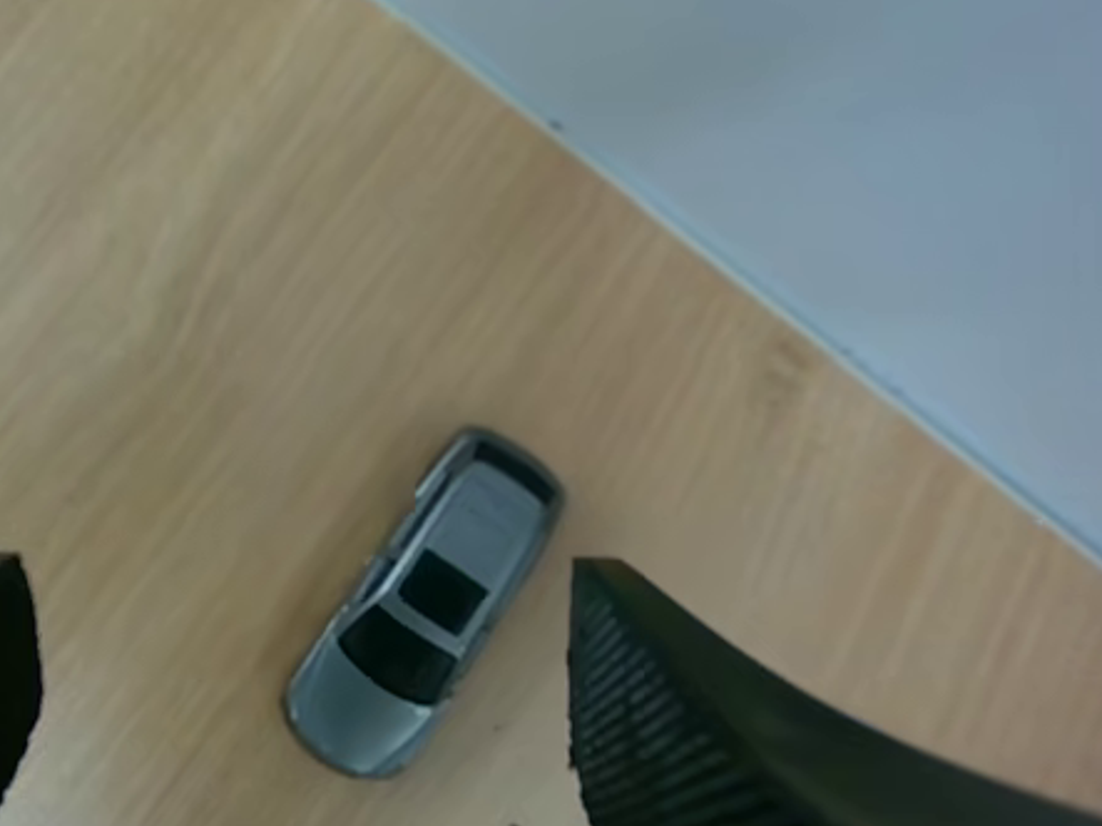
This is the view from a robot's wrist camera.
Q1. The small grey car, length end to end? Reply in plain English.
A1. That's around 65mm.

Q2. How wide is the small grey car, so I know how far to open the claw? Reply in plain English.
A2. Somewhere near 24mm.

